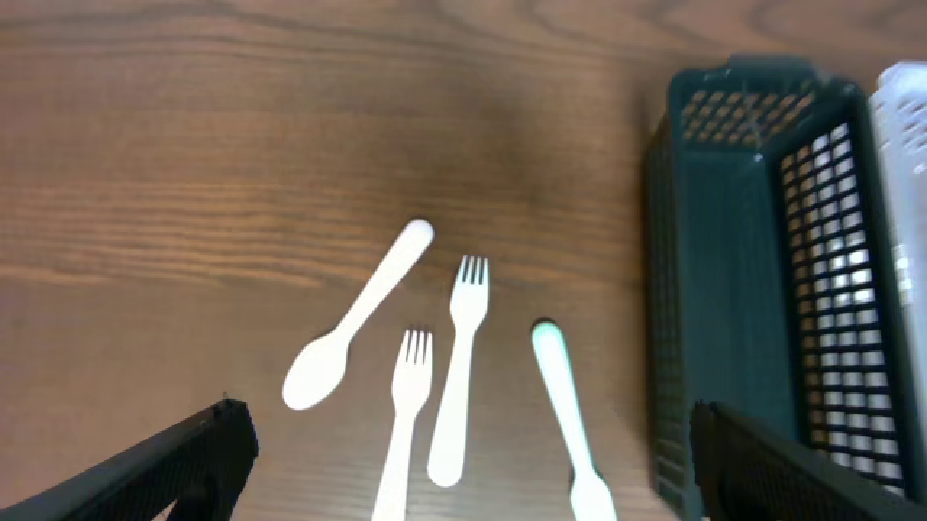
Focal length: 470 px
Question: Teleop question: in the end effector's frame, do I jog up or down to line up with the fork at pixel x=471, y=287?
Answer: Down

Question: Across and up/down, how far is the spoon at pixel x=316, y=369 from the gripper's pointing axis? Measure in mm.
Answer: Left by 105mm; down by 142mm

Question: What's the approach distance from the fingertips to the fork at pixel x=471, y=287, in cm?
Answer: Roughly 23cm

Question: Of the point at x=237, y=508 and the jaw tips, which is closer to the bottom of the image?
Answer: The point at x=237, y=508

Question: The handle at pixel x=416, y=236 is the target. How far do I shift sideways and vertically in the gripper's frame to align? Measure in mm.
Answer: Left by 37mm; down by 67mm

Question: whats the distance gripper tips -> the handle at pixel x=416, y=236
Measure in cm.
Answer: Roughly 27cm

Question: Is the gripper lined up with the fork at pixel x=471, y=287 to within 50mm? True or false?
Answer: False

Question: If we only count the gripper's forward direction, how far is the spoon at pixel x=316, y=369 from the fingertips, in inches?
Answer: Roughly 8in

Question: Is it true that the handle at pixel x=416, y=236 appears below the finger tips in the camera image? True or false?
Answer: False

